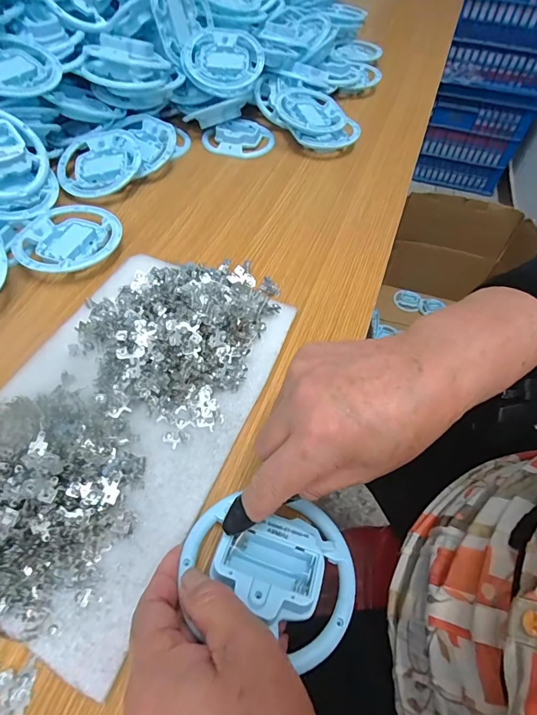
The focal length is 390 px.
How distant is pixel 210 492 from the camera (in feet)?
0.895

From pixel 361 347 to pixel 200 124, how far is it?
49.9 cm

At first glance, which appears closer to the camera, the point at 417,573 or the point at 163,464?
the point at 163,464

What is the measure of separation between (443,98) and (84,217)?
5.286 ft

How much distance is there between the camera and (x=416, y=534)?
377 mm

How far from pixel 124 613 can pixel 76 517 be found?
0.063m

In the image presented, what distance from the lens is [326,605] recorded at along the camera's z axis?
228mm

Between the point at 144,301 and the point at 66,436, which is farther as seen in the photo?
the point at 144,301

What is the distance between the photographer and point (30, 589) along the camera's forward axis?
226 mm

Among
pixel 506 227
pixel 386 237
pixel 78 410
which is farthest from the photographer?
pixel 506 227

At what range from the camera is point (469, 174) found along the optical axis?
5.821 feet

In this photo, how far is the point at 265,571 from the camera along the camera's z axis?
0.743ft

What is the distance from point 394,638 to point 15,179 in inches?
23.19

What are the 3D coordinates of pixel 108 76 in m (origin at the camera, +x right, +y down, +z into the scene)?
(-0.203, -0.356, 0.493)

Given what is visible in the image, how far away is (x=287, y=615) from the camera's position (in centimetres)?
21.4

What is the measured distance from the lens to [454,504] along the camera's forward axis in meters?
0.372

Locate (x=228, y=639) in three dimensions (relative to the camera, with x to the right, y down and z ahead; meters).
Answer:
(-0.018, 0.127, 0.175)

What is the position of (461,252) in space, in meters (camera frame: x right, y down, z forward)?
(0.639, -0.350, 1.292)

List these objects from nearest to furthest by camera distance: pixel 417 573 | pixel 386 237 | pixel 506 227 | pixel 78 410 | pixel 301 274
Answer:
pixel 78 410 < pixel 417 573 < pixel 301 274 < pixel 386 237 < pixel 506 227

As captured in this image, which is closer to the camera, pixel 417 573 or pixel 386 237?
pixel 417 573

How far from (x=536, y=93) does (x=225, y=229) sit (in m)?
1.598

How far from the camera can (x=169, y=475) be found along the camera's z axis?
27.5cm

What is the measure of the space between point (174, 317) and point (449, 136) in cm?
180.8
